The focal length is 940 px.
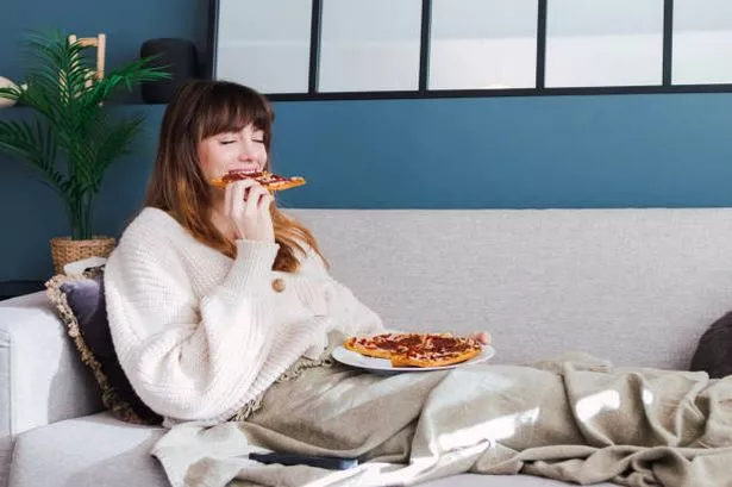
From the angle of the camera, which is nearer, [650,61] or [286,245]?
[286,245]

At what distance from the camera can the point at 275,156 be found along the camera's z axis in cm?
321

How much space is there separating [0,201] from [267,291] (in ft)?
7.14

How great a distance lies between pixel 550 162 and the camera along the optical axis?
2928 millimetres

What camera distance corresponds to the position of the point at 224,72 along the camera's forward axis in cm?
336

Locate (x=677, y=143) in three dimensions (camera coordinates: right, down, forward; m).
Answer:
(0.94, -0.30, 2.82)

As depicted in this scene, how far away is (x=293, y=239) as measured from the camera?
221 cm

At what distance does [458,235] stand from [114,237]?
5.23 ft

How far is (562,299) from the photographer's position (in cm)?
228

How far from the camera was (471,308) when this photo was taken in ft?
7.61

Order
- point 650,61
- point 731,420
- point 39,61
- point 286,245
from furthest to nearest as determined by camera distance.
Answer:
point 39,61 > point 650,61 > point 286,245 > point 731,420

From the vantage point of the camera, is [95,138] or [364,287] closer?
[364,287]

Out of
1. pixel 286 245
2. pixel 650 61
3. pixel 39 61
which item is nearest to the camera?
pixel 286 245

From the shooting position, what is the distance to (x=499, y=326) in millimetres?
2291

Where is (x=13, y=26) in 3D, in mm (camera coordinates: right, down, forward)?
(-1357, -834, 3617)

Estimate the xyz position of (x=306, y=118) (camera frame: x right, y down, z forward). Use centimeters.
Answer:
(-20, -42, 318)

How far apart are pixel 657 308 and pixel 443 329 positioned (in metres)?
0.51

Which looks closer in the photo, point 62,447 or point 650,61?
point 62,447

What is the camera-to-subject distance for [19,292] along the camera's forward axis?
3.01 meters

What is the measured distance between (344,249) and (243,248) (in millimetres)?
638

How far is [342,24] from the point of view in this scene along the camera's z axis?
10.7 feet

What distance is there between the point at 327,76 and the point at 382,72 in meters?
0.20

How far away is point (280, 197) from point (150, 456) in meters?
1.61
